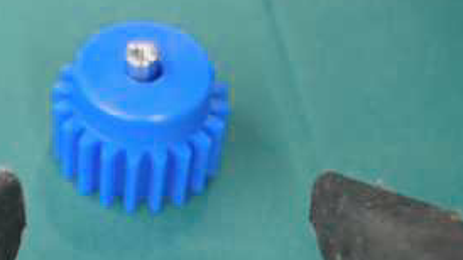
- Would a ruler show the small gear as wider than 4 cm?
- yep
